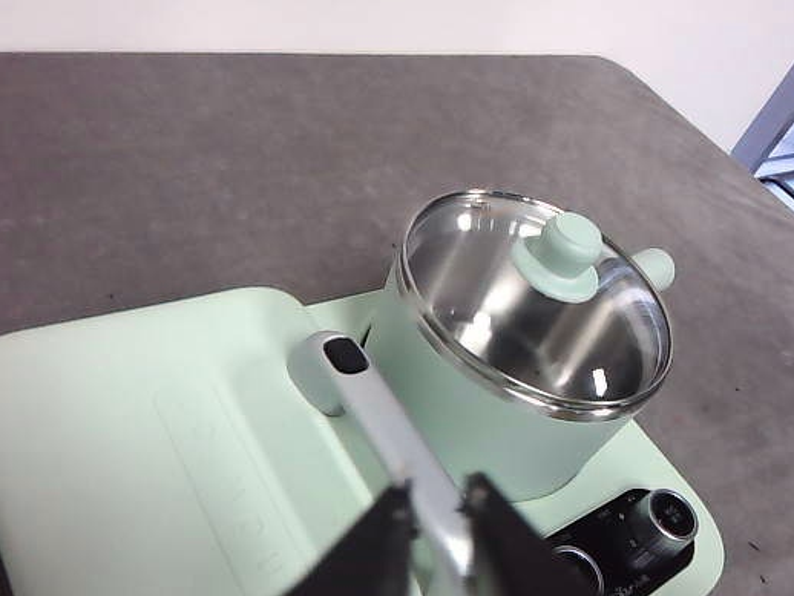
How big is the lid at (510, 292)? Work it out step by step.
Real size ≈ 15.2 cm
Edges: (402, 247), (669, 359)
Apparent size = sqrt((669 - 402)^2 + (359 - 247)^2) = 290 px
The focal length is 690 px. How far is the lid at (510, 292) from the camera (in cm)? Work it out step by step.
Distance = focal length * real size / apparent size = 690 * 15.2 / 290 = 36.2 cm
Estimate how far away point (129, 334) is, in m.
0.33
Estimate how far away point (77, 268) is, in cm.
45.7
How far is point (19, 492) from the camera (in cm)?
26.8
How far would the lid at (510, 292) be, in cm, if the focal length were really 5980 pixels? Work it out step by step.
Distance = focal length * real size / apparent size = 5980 * 15.2 / 290 = 313.4 cm
